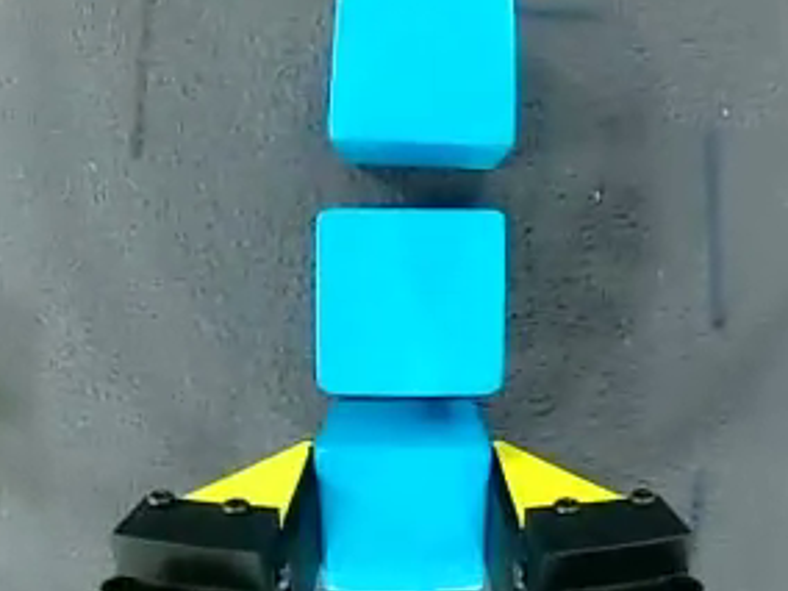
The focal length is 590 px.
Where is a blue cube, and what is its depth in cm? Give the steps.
Location: (425, 43)
Edges: (333, 68), (513, 74)
Size in the image = sqrt((513 - 333)**2 + (74 - 68)**2) = 180 px
Actual size ~ 2.9 cm
Depth = focal length * actual size / size in the image = 590 * 2.9 / 180 = 9.5 cm
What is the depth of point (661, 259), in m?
0.122
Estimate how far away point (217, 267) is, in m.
0.121
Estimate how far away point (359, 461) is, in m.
0.090
